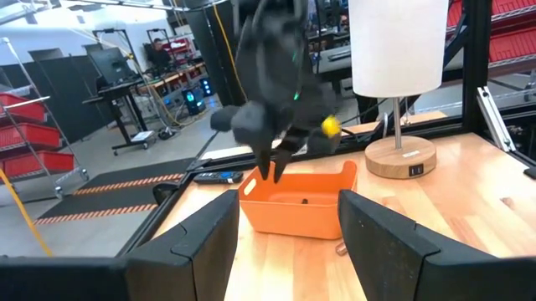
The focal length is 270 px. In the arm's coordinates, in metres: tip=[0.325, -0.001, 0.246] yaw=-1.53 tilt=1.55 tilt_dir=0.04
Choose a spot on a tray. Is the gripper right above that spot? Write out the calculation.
Tray: at (289, 207)
Going straight down, the gripper lands: below the picture
Offset right in the picture ≈ -0.024 m
Offset up in the picture ≈ 0.263 m
Picture right, in the arm's axes = (cos(yaw), sin(yaw)) = (cos(-1.53), sin(-1.53)) = (0.041, -0.999)
Picture up, in the arm's axes = (-sin(yaw), cos(yaw)) = (0.999, 0.041)
Move = offset right · picture right + offset up · picture up = -0.024 · (0.041, -0.999) + 0.263 · (0.999, 0.041) = (0.262, 0.035) m
Target = tip + move = (0.325, -0.001) + (0.262, 0.035) = (0.587, 0.034) m
Length of the move = √(0.262² + 0.035²) = 0.264 m
Lined up (within 0.02 m)? 0.264 ≥ 0.02, so no
